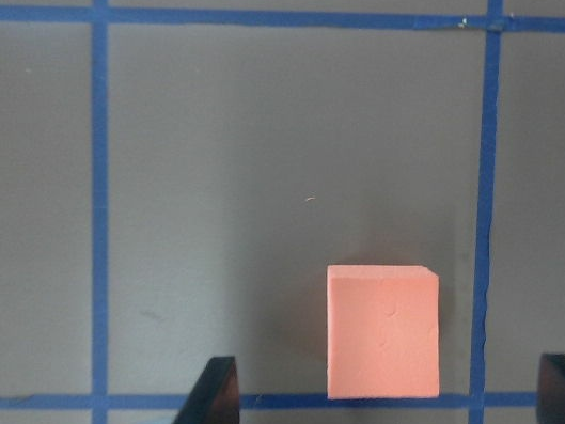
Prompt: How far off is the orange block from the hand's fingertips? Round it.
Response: 10 centimeters away.

